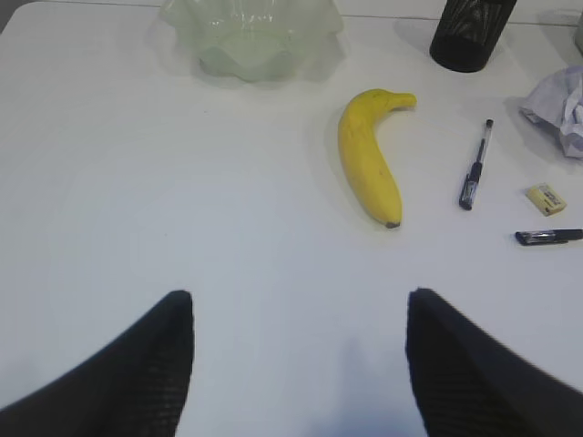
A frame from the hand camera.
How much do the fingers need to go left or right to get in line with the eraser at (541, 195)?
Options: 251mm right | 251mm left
251mm right
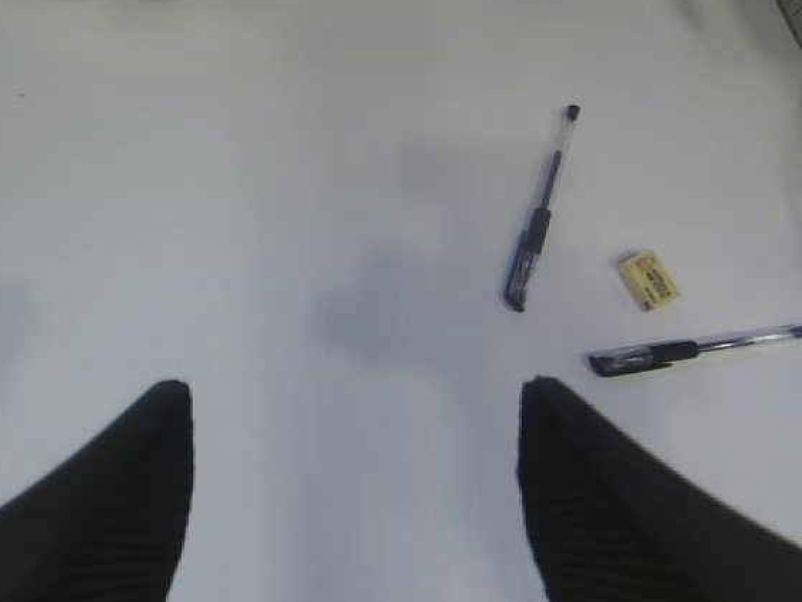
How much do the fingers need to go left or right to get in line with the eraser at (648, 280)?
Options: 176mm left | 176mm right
176mm right
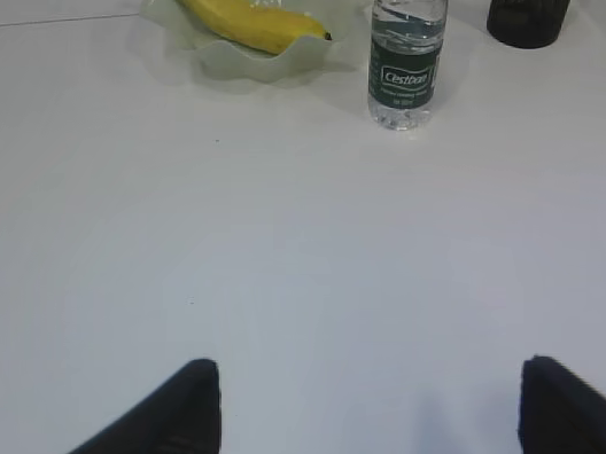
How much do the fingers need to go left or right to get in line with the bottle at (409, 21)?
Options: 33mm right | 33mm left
33mm right
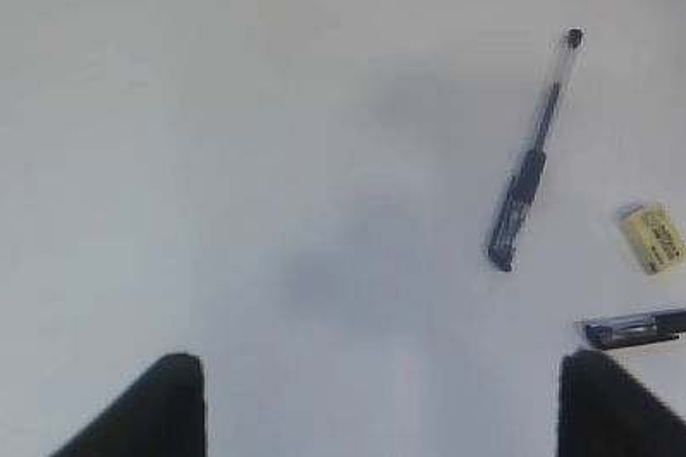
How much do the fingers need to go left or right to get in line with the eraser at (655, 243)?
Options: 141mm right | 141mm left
141mm right
